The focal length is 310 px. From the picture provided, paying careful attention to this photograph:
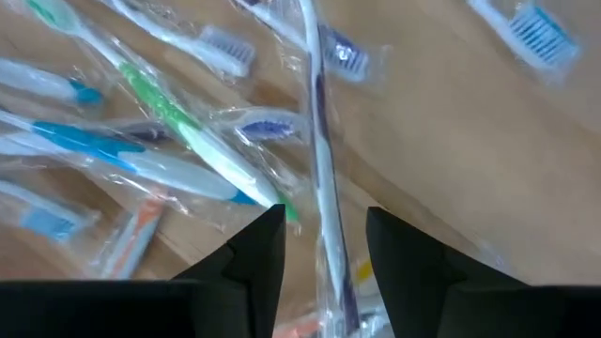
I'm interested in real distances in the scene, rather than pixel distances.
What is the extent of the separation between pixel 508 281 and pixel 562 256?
0.372 ft

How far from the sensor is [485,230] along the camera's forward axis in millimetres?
143

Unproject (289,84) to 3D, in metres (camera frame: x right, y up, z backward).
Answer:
(-0.007, 0.045, -0.154)

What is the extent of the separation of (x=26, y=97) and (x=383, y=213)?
20.0 centimetres

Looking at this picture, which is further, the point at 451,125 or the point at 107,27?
the point at 107,27

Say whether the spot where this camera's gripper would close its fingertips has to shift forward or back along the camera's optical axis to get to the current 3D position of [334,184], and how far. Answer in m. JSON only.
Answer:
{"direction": "forward", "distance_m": 0.037}

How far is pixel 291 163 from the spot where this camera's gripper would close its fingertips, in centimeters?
4.9

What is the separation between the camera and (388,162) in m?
0.148

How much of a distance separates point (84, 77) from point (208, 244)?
0.384 feet

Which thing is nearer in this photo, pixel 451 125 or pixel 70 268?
pixel 451 125

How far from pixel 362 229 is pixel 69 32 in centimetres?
19.3

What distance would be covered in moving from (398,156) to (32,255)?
0.686 feet

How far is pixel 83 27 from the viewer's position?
0.167 m

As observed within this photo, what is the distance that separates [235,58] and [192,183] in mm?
67

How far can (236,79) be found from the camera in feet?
0.515

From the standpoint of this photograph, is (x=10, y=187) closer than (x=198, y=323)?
No

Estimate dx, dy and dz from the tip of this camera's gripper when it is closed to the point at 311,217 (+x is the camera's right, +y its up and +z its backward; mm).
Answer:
(-6, -3, -40)

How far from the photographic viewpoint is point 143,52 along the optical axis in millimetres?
164

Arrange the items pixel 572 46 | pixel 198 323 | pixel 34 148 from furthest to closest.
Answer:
pixel 34 148 → pixel 572 46 → pixel 198 323

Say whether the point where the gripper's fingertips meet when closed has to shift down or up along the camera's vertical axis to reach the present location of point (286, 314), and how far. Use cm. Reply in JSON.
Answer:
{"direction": "down", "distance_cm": 5.2}

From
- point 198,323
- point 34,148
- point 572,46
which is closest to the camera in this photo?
point 198,323

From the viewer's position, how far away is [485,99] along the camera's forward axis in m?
0.143

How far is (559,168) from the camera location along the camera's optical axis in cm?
13.9

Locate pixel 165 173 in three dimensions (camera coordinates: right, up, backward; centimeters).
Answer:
(-6.8, -0.1, -15.1)

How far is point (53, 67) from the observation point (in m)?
0.171

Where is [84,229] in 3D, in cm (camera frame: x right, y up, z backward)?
(-12.0, -3.2, -16.6)

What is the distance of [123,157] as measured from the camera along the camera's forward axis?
0.493ft
